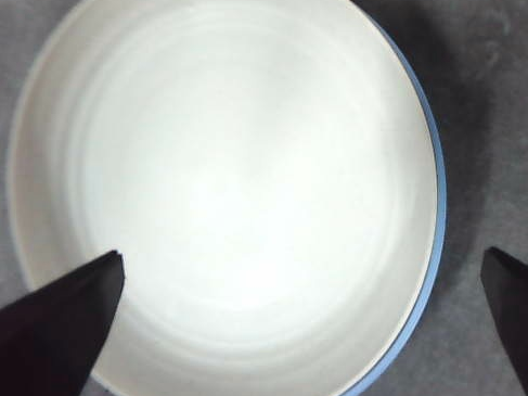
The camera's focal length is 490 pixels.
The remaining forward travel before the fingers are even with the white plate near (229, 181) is 11cm.
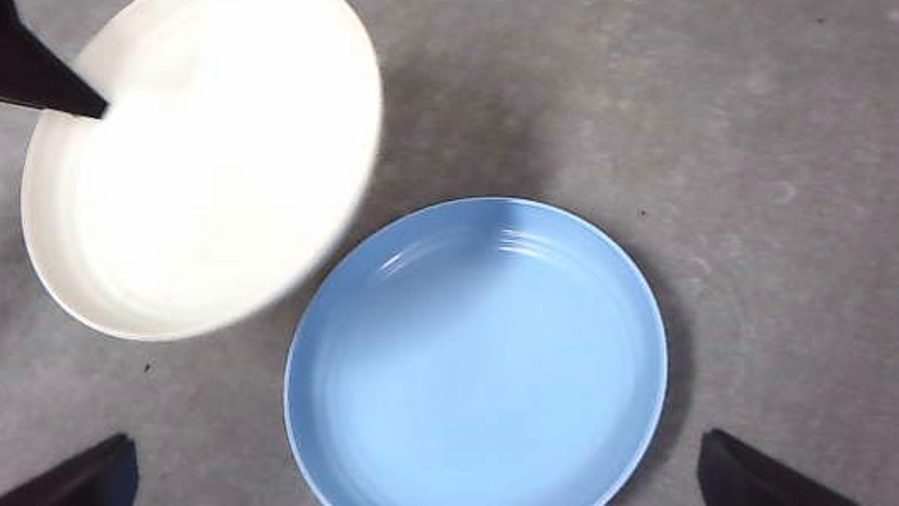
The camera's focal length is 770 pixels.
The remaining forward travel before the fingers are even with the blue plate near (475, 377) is 25cm.
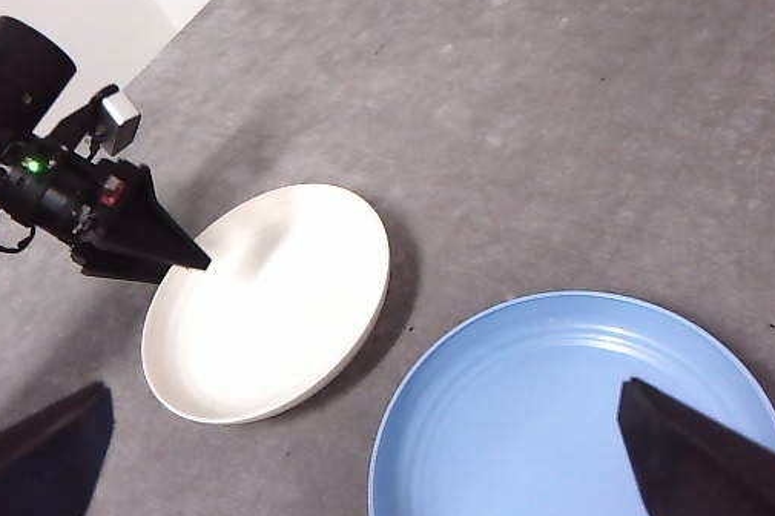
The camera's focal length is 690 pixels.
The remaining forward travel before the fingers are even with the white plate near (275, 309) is 34cm.
